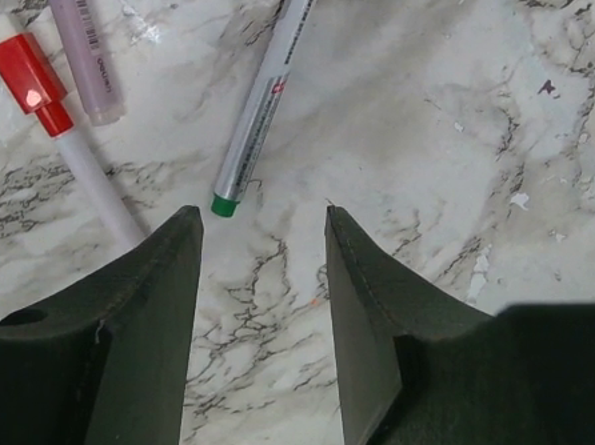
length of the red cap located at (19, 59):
3 cm.
